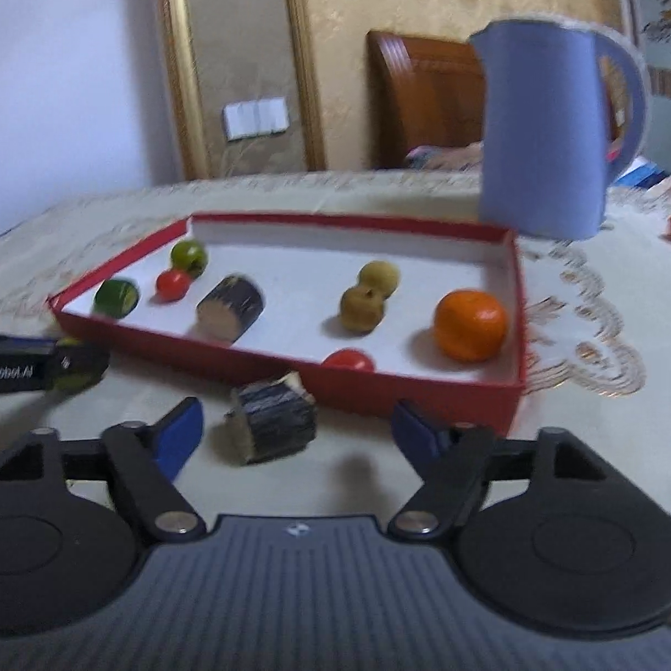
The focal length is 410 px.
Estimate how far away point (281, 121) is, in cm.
105.9
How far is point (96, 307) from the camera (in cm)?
30.8
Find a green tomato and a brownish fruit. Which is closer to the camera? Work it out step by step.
Green tomato: at (187, 255), depth ≈ 34.6 cm
Brownish fruit: at (361, 305), depth ≈ 24.4 cm
Comparison: 24.4 < 34.6
Answer: brownish fruit
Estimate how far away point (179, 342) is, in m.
0.221
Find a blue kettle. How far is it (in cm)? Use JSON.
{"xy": [548, 171], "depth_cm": 33.7}
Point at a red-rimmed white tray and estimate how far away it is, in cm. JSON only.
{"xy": [303, 260], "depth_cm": 36.0}
